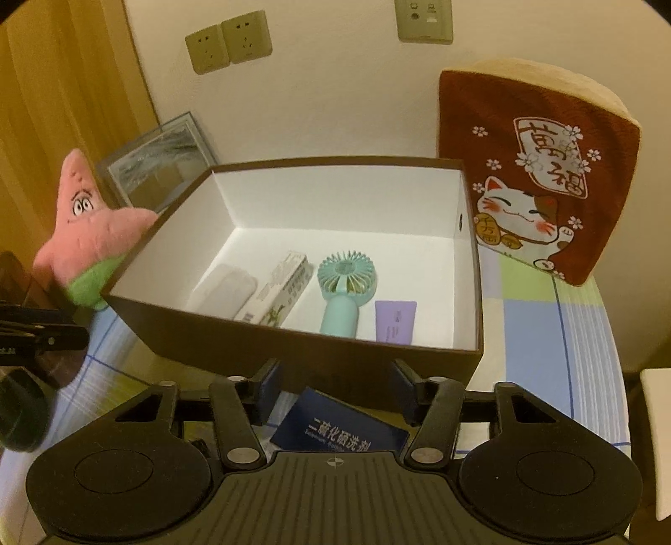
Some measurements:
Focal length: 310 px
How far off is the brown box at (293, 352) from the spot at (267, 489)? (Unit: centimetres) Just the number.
16.2
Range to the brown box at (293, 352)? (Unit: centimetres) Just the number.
20.8
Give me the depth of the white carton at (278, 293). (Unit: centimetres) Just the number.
32.6
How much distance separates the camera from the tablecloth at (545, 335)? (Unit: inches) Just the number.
11.0
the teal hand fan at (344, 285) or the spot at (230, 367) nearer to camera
spot at (230, 367)
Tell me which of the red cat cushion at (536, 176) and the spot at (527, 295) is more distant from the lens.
spot at (527, 295)
